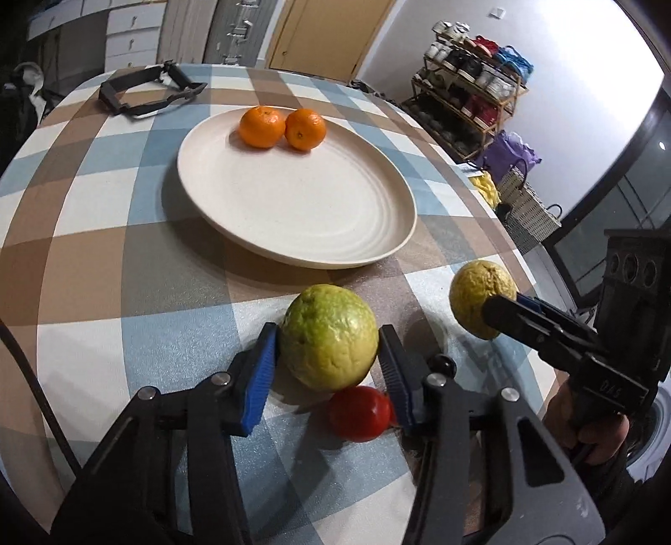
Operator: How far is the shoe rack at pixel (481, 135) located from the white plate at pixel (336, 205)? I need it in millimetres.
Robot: Roughly 1511 millimetres in a straight line.
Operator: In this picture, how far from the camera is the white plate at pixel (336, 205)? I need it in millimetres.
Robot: I'd say 209 millimetres.
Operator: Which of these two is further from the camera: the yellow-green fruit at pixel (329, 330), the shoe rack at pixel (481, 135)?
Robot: That would be the shoe rack.
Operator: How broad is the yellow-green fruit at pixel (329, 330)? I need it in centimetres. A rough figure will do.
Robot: It's about 4 centimetres across.
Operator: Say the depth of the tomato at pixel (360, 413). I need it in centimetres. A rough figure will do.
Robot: Approximately 10 centimetres.
